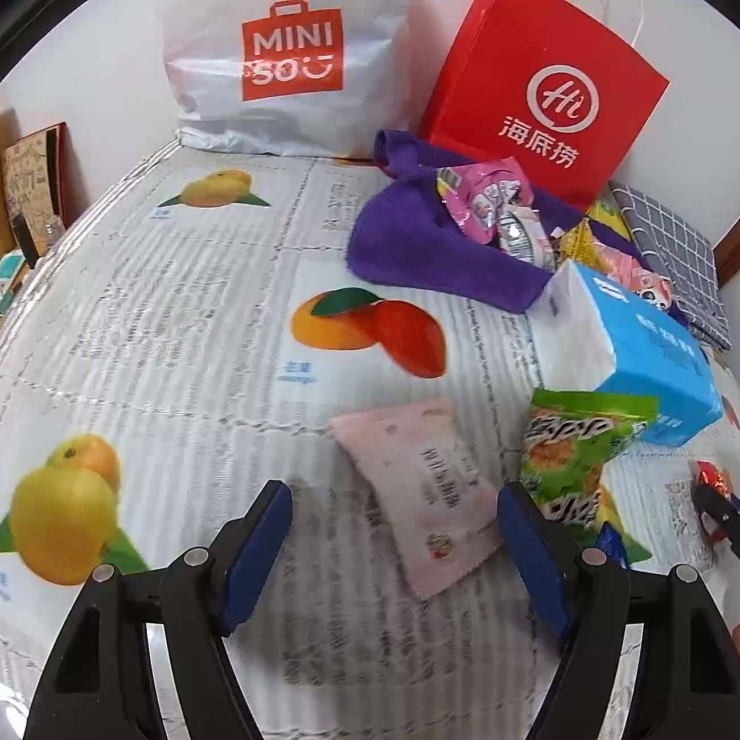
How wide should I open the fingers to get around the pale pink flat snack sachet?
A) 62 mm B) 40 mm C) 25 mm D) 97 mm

B

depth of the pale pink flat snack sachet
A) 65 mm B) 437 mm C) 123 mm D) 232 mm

C

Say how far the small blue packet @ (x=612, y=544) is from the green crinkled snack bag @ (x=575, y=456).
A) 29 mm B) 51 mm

B

